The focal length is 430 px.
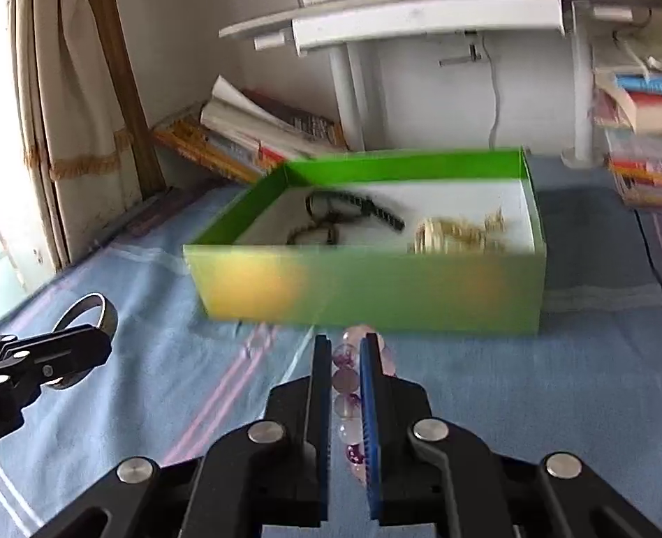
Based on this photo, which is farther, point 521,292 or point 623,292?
point 623,292

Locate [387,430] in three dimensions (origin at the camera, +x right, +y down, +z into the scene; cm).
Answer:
(1.0, 3.1, 7.7)

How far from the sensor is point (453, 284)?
275mm

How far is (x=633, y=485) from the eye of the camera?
0.543ft

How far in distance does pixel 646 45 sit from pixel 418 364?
1.433ft

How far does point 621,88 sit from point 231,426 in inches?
18.11

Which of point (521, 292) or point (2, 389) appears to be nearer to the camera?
point (2, 389)

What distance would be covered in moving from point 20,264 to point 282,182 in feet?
1.47

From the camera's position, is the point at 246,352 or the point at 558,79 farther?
the point at 558,79

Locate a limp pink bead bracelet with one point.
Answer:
[348, 393]

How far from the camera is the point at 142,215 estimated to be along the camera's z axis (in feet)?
2.02

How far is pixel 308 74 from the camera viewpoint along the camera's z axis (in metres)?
0.67

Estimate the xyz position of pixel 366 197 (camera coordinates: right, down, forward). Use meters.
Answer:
(0.039, -0.077, 0.460)

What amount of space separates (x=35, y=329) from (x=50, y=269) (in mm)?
160

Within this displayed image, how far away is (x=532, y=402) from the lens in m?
0.24

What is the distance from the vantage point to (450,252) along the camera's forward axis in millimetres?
263

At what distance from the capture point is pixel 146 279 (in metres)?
0.46

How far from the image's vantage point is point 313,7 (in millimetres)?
355
